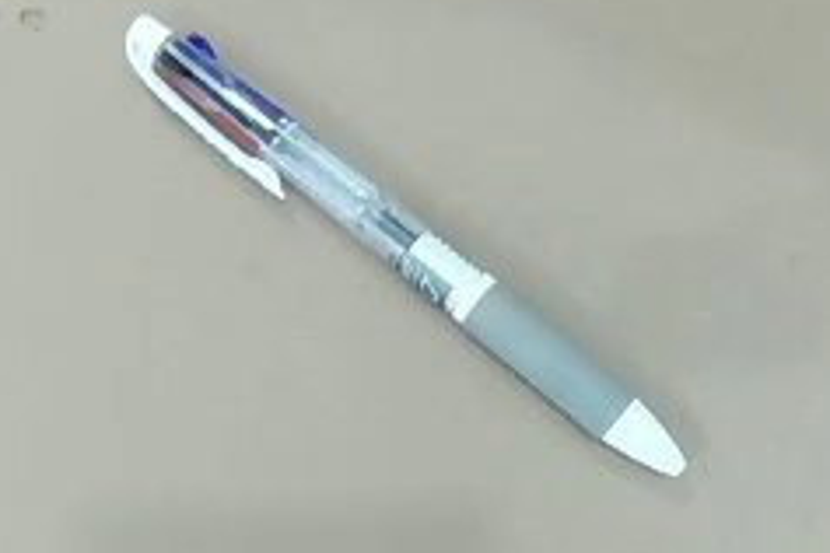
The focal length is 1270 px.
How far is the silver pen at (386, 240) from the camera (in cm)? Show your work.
True size ≈ 14.1 cm
Edges: (131, 31), (675, 478)
Size in the image = √((675 − 131)² + (478 − 31)²) = 704 px
Depth = focal length × true size / size in the image = 1270 × 14.1 / 704 = 25.4 cm
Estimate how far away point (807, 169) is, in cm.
24.1
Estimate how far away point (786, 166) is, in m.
0.24
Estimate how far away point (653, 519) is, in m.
0.24
